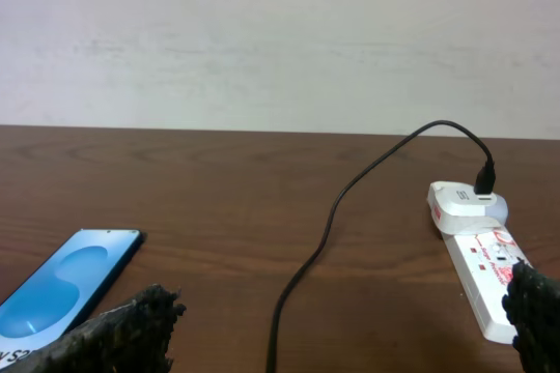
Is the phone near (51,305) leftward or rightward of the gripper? Left!
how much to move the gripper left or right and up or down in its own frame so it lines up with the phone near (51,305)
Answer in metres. Aligning the claw with the phone near (51,305) in the gripper frame takes 0.231 metres to the left and 0.135 metres down.
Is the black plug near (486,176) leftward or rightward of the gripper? Right!
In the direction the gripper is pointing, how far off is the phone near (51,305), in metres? 0.137 metres from the fingertips.
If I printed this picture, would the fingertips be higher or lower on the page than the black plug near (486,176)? The fingertips are lower in the picture.
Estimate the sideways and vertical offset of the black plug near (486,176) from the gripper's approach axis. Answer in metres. Move 0.158 metres to the right and 0.061 metres down.
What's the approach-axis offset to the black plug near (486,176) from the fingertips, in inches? Still 9.4 inches.
